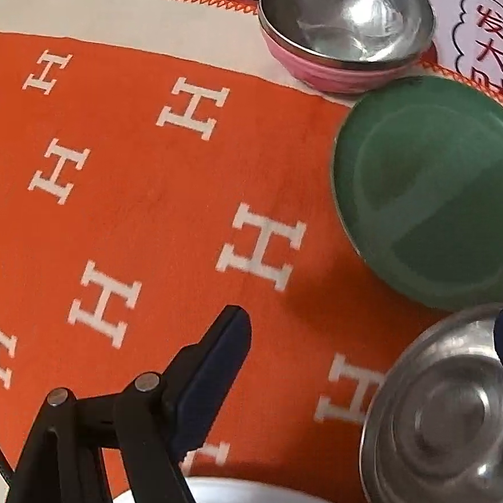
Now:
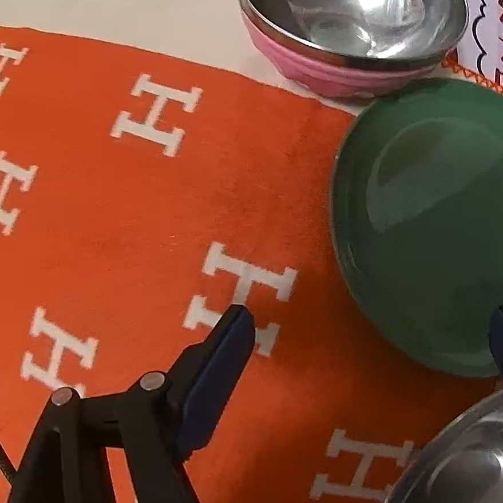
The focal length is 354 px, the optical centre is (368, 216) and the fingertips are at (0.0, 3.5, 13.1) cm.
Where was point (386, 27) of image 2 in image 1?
[374, 37]
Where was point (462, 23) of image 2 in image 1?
[429, 30]
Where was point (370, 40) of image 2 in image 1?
[362, 47]
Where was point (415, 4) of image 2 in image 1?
[396, 18]
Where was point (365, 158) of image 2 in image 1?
[358, 139]
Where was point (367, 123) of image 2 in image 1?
[360, 114]
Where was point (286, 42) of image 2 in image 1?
[296, 51]
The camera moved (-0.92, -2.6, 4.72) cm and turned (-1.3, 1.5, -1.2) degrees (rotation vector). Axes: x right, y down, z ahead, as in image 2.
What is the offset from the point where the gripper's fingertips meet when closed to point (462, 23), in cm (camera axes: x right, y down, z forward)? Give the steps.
Match in image 1: (429, 30)
Lens distortion: large, but it has little effect on this depth
With the camera's turn undone = (429, 30) rotated by (1.3, -1.5, 1.2) degrees = (424, 22)
Shift in x = 424 − 462 = -38 px
Pixels from centre = 424 − 368 = 56 px
Depth = (focal length × move right − pixels from centre × move ahead) ÷ shift = (354 × (-0.92) − 56 × 4.72) ÷ (-38) = (-325.68 − 264.32) ÷ (-38) = -590 ÷ (-38) = 15.5 cm
Right of the camera ≈ 4.7 cm
Down from the camera ≈ -9.7 cm
From the fingertips = (right, down, depth) − fingertips = (4.7, -9.7, 15.5) − (0.0, 3.5, 13.1) = (4.7, -13.2, 2.4) cm
Would closing now pinch that exact spot? no
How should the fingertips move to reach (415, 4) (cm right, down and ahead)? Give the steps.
Match in image 1: (396, 18)
Lens distortion: too large to triangulate
Depth by eye ≈ 16.7 cm
Right of the camera ≈ 2.6 cm
Down from the camera ≈ -11.6 cm
From the fingertips = (right, down, depth) − fingertips = (2.6, -11.6, 16.7) − (0.0, 3.5, 13.1) = (2.6, -15.1, 3.6) cm
Would closing now pinch that exact spot? no
